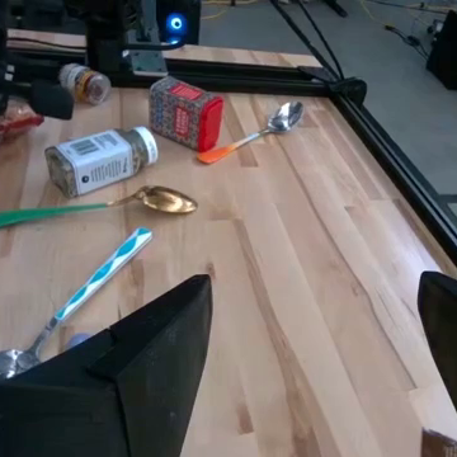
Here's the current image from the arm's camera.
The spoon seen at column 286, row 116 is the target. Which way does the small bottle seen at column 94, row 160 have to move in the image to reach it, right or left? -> right
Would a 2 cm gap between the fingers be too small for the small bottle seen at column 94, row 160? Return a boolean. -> true
